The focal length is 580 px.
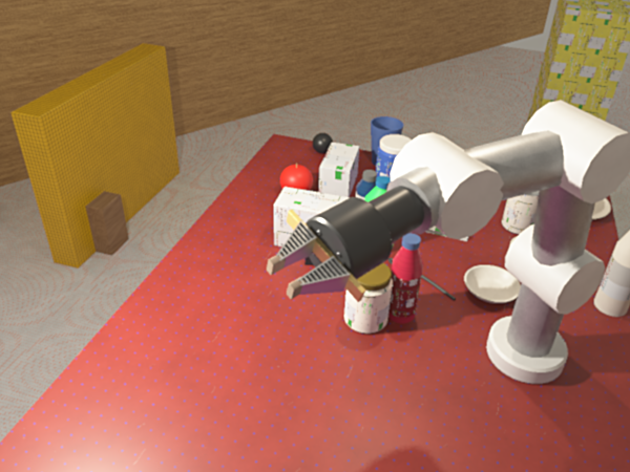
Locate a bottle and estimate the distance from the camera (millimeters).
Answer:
(628, 263), 1005 millimeters

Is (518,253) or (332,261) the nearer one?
(332,261)

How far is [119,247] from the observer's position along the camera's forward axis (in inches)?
105.84

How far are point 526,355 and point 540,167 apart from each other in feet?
1.233

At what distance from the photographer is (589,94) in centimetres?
252.3

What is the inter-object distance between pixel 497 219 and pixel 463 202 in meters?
0.687

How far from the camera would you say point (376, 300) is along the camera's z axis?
3.193 feet

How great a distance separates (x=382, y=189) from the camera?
113.6cm

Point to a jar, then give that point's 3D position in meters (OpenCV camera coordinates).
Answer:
[372,303], at (0.097, 0.114, 0.976)

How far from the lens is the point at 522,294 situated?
903 millimetres

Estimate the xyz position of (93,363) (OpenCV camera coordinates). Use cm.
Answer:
(-35.4, 20.5, 95.8)

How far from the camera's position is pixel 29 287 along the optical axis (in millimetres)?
2470

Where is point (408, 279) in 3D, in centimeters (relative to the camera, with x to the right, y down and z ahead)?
(16.1, 7.4, 98.5)

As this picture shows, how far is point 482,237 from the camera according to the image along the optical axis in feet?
4.157

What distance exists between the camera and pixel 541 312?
884 mm

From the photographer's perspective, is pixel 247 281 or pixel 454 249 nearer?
pixel 247 281

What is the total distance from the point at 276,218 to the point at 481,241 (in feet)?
1.478

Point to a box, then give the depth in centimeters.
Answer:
(339, 170), 132.5 centimeters

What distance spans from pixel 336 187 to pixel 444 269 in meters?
0.333

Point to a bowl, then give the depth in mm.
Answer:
[491,283], 1135 mm

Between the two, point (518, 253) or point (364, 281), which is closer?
point (518, 253)
